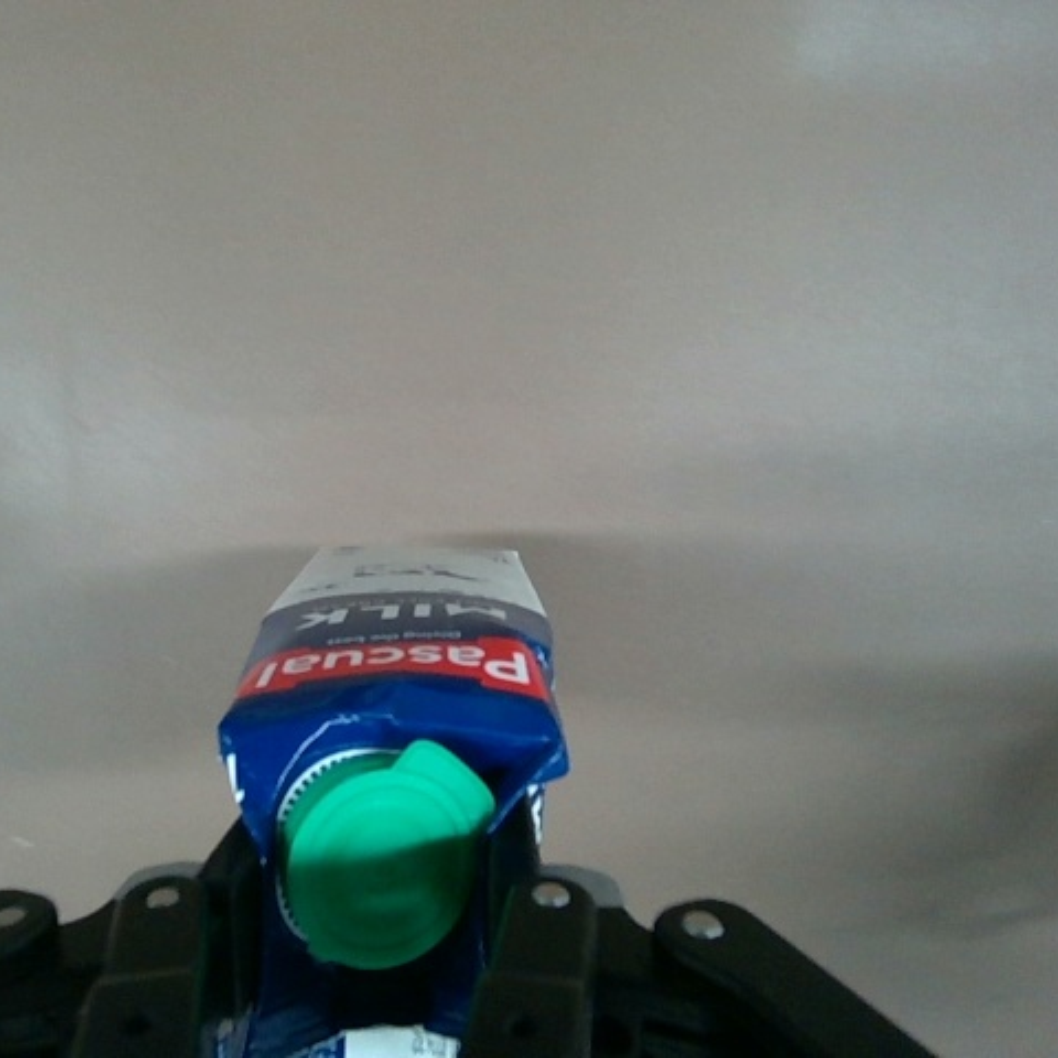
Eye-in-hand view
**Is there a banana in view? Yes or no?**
No.

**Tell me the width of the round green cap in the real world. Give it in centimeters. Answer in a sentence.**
The physical width of the round green cap comes out to 3.0cm.

